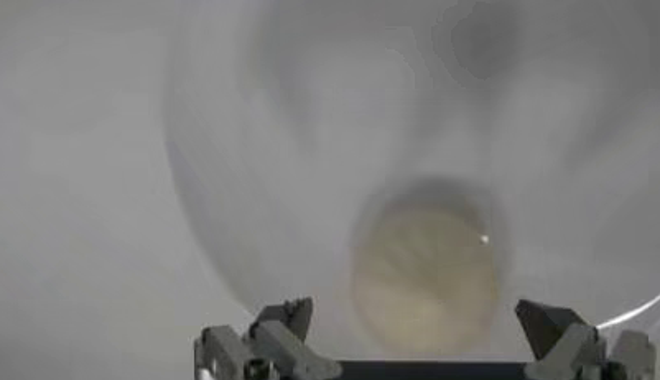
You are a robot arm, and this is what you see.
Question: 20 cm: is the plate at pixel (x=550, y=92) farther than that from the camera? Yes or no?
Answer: Yes.

